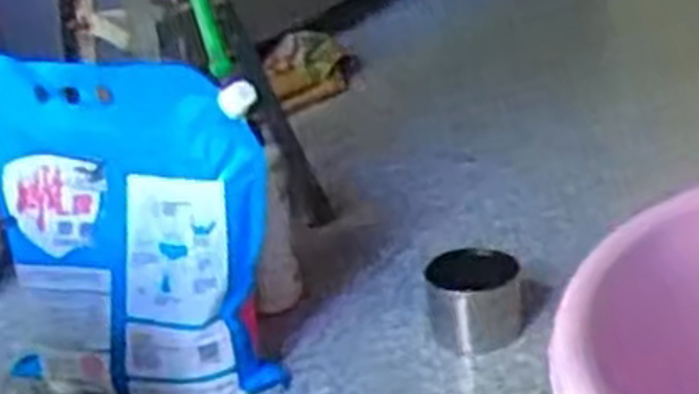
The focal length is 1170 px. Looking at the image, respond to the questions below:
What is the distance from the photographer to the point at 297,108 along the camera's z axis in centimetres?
174.2

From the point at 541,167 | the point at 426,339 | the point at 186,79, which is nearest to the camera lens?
the point at 186,79

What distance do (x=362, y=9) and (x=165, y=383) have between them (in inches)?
50.37

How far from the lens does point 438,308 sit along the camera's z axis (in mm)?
1170

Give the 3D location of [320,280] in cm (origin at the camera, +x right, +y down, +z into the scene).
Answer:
(-3.3, 10.0, 143.2)

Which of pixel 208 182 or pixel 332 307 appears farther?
pixel 332 307

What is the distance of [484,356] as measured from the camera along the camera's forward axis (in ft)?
3.720

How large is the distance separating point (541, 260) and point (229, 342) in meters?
0.407

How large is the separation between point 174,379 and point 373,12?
1287 millimetres

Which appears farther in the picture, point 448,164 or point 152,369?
point 448,164

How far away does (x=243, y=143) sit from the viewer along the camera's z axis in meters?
1.034

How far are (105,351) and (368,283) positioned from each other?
30.2 cm

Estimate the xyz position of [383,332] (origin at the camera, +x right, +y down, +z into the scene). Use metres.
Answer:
(0.035, 0.136, 1.190)

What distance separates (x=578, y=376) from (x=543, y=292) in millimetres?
526

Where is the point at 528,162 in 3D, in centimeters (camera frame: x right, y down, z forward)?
(23.1, -4.5, 150.7)

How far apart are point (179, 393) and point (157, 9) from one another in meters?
0.381

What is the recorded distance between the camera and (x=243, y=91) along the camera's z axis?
0.991 m

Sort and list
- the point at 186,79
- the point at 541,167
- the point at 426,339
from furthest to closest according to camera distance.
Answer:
the point at 541,167
the point at 426,339
the point at 186,79

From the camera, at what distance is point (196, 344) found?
1.087 m

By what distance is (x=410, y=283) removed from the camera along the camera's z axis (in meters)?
1.234

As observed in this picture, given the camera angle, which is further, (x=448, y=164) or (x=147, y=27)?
(x=448, y=164)

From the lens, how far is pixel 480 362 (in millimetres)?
1128

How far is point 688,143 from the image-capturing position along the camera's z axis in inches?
63.66
